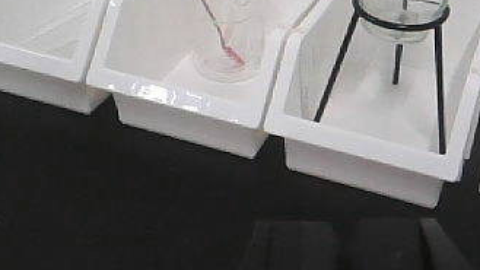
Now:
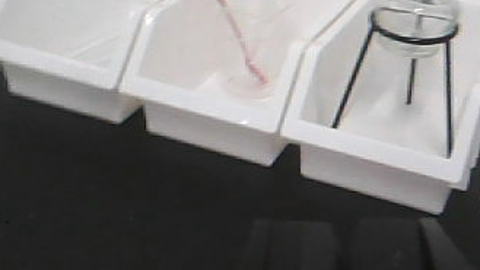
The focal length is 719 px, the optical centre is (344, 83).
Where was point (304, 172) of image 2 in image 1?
[289, 165]
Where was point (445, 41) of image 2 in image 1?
[435, 27]
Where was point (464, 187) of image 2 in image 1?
[458, 179]
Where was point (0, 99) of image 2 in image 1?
out of view
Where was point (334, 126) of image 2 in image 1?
[319, 115]
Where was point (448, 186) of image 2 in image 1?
[444, 181]
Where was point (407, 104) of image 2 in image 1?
[394, 84]
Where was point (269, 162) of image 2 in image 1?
[251, 154]
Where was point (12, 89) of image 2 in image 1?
out of view
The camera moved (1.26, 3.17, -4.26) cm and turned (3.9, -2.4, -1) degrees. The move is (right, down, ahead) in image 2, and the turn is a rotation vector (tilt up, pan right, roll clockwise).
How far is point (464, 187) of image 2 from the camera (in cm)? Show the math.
Match in image 1: (458, 179)
Lens distortion: small
With the camera's turn undone = (458, 179) rotated by (-3.9, 2.4, 1) degrees = (488, 233)
Parallax in y = 233 - 187 = 46 px
Pixels from centre = 233 - 83 = 150 px
Depth = (focal length * move down - pixels from centre * move ahead) / parallax = (719 * 3.17 - 150 * (-4.26)) / 46 = (2279.23 - (-639)) / 46 = 2918.23 / 46 = 63.4 cm
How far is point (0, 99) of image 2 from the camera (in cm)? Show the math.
Match in image 1: out of view, so can't triangulate
Estimated depth ~ 72.5 cm
